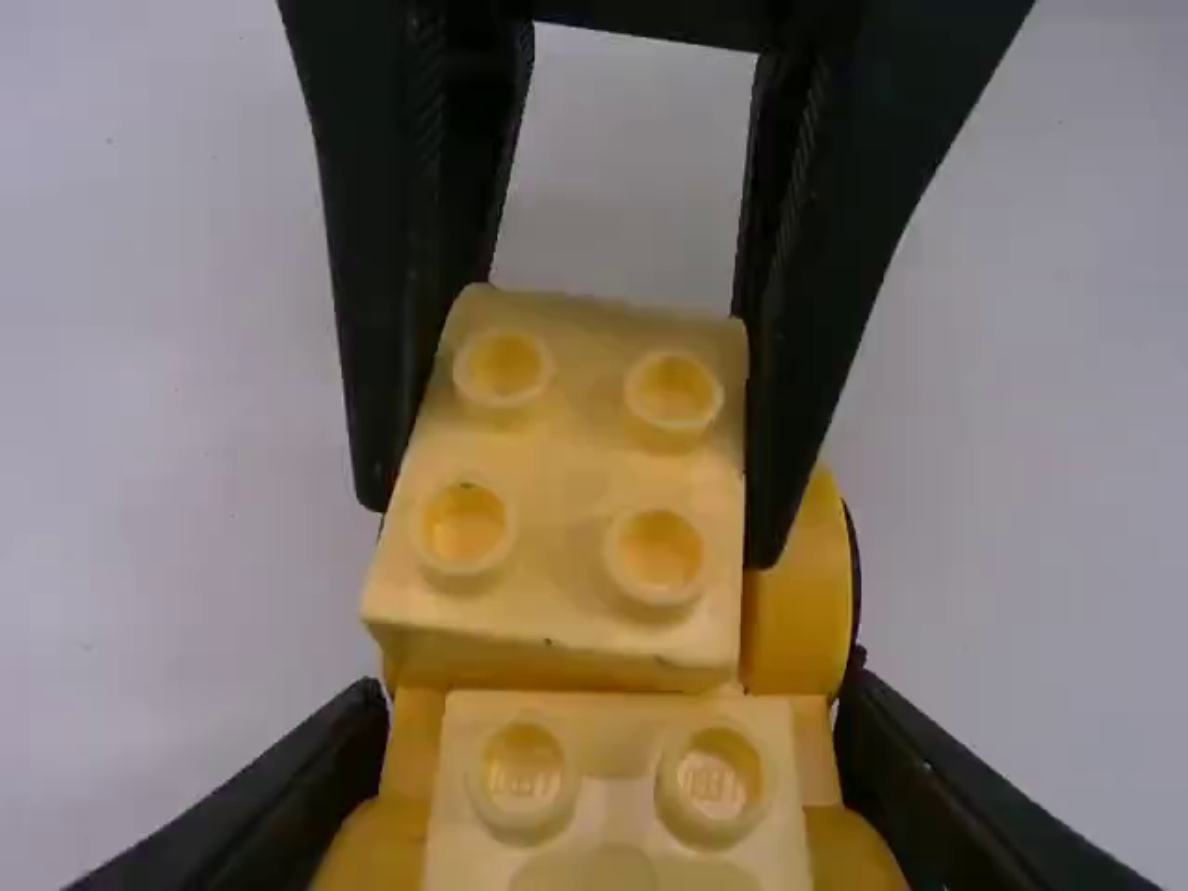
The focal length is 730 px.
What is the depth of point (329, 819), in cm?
6.5
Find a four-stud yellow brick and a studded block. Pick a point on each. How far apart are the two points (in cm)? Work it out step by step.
Four-stud yellow brick: at (565, 487), depth ≈ 6.7 cm
Studded block: at (622, 793), depth ≈ 5.9 cm
Difference across the image ≈ 2.5 cm
Depth difference = 6.7 − 5.9 = 0.8 cm
Distance = √(difference across the image² + depth difference²) = √(2.5² + 0.8²) = 2.6 cm
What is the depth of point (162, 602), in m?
0.111
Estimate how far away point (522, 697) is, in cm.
6.2
